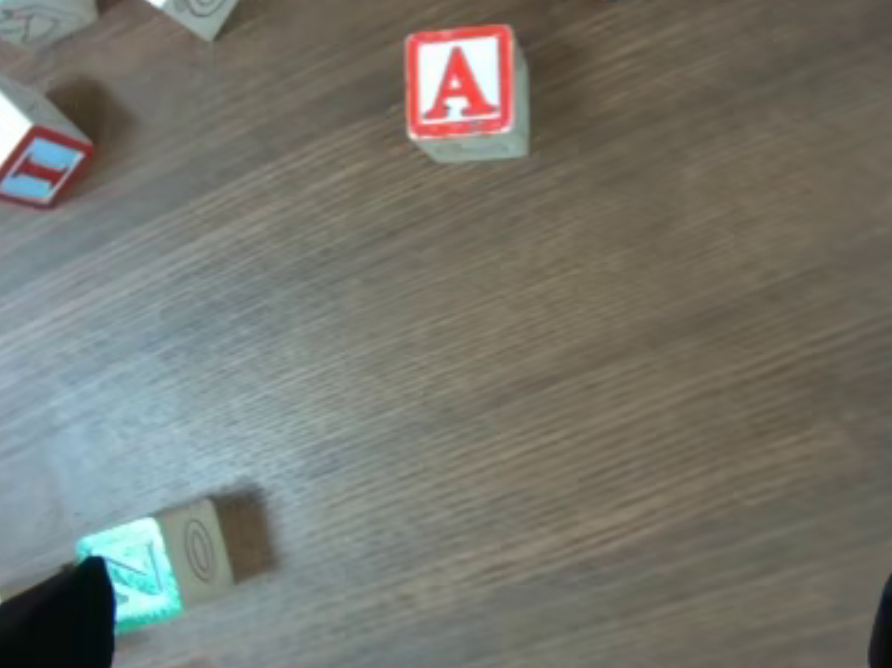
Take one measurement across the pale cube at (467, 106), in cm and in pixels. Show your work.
Actual span ≈ 3.7 cm
Edge pixels: (467, 27), (467, 161)
Apparent span = 161 − 27 = 134 px
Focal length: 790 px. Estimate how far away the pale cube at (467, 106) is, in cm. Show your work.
Depth = focal length × actual span / apparent span = 790 × 3.7 / 134 = 21.8 cm
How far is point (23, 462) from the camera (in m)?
0.273
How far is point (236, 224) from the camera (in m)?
0.259
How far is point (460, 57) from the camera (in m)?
0.214
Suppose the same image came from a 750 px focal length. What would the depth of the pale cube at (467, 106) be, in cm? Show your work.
Depth = focal length × actual span / apparent span = 750 × 3.7 / 134 = 20.7 cm
